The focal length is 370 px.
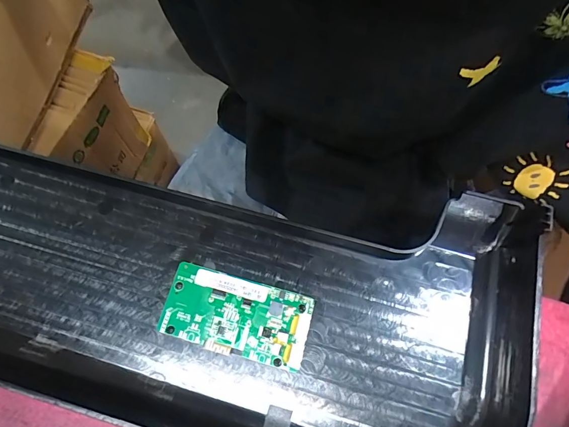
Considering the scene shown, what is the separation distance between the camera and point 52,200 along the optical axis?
0.27 metres

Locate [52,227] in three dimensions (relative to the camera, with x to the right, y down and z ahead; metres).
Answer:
(-0.167, 0.010, 0.259)

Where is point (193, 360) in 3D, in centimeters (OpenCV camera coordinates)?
(-5.8, 9.4, 23.3)

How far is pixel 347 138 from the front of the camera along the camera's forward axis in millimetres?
384

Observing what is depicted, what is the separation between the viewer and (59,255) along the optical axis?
0.26m

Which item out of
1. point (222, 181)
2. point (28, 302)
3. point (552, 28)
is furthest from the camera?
point (222, 181)

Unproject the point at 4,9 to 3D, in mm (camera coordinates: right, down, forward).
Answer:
(-355, -257, 453)

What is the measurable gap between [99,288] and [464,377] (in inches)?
9.62

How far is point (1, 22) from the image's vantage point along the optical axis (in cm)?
45.3

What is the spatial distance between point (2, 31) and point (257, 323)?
1.662ft

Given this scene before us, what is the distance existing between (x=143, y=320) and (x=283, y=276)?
0.322 ft

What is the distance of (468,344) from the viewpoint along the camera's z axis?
0.784 ft

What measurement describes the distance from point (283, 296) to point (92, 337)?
0.424 feet

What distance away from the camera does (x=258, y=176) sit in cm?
46.3

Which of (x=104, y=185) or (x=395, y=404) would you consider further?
(x=104, y=185)

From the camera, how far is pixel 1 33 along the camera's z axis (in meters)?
0.46

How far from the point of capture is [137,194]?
0.882ft

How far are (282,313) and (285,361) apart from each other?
2.9 centimetres

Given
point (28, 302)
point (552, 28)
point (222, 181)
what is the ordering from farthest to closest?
point (222, 181) > point (28, 302) > point (552, 28)

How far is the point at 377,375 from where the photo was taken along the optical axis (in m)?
0.24

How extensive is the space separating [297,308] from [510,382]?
0.418 ft

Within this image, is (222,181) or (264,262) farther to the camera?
(222,181)
